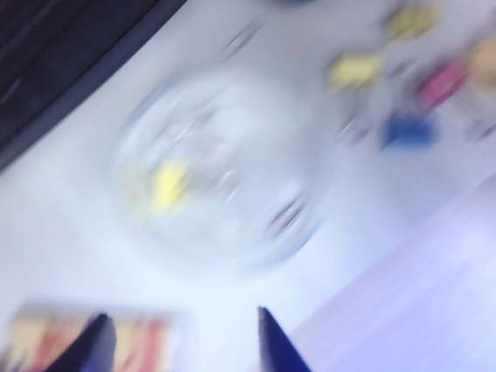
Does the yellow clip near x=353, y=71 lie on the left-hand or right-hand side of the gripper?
right

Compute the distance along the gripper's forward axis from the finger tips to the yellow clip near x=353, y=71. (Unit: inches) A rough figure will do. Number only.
7

